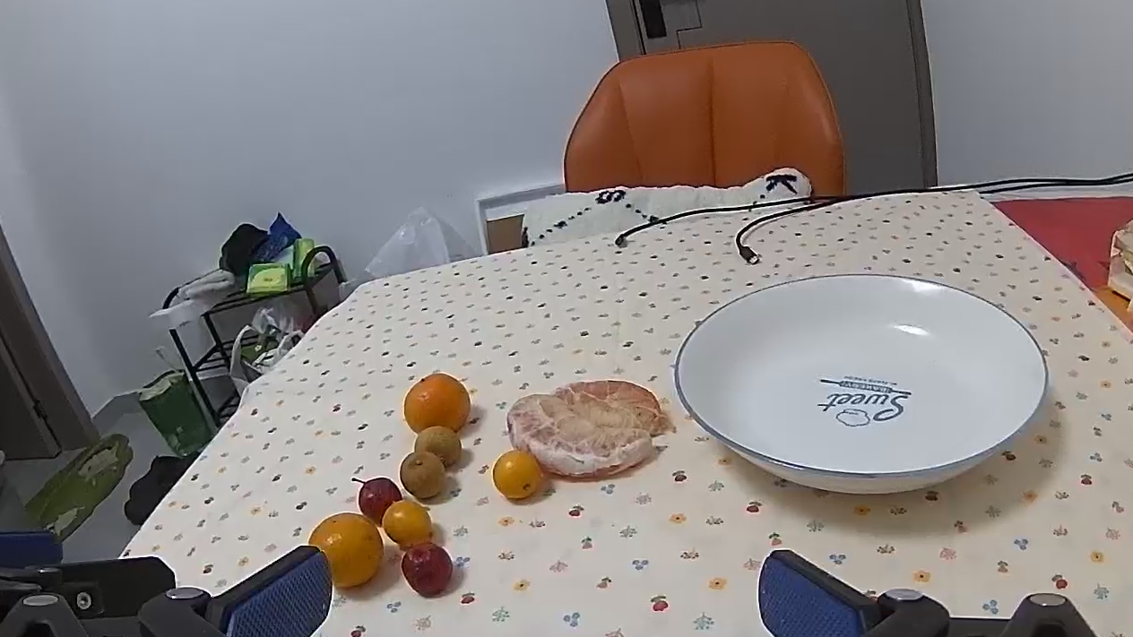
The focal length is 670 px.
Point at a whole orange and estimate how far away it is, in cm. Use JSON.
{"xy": [435, 401], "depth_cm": 41.7}
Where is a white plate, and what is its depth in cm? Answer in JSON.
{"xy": [843, 381], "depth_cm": 36.5}
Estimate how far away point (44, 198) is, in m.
2.106
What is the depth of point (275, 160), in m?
1.956
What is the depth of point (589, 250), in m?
0.675
